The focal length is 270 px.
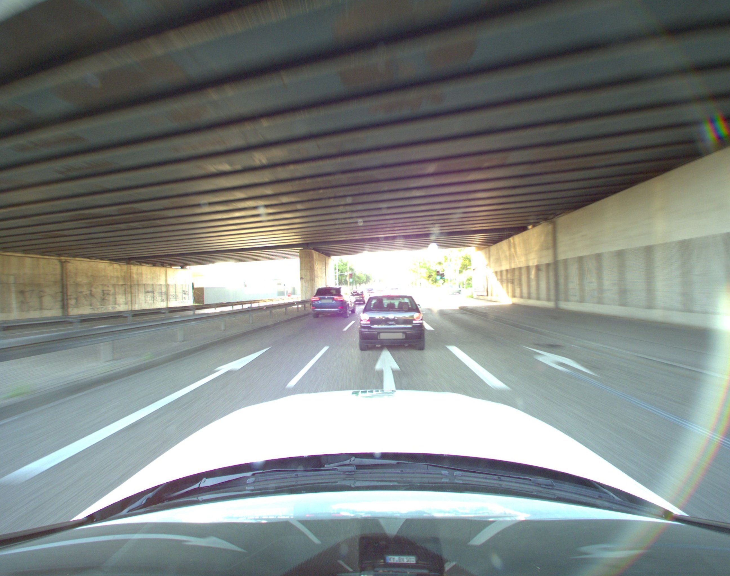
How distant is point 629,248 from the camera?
9.45 meters

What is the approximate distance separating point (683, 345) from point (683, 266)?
3.34 meters

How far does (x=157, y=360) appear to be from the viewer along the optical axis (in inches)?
226

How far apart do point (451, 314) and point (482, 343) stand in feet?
25.8

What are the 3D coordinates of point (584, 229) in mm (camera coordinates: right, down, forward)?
(9116, -2398, 11598)

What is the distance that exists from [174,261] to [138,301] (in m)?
5.26

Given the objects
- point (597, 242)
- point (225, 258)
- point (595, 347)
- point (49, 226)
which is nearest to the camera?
point (595, 347)

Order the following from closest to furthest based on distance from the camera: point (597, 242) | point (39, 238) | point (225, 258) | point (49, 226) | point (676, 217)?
point (676, 217) → point (597, 242) → point (49, 226) → point (39, 238) → point (225, 258)

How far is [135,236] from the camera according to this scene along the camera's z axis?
16301 mm

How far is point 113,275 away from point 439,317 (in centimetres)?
3026

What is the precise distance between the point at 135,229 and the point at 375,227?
13.4 metres

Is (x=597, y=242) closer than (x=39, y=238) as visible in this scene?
Yes

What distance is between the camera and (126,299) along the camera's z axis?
2688 centimetres

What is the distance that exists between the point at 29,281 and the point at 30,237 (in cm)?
735

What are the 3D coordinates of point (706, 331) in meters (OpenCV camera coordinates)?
(8.40, 1.11, 6.81)

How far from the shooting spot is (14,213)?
437 inches

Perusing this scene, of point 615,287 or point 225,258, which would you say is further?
point 225,258

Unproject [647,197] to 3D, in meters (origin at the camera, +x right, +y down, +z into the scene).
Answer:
(8.84, -2.79, 8.70)

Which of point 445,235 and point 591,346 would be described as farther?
point 445,235

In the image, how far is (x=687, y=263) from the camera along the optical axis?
24.8 feet

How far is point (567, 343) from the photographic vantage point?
7.16 metres

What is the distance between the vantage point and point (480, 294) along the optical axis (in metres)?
26.0

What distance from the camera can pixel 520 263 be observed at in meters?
17.7
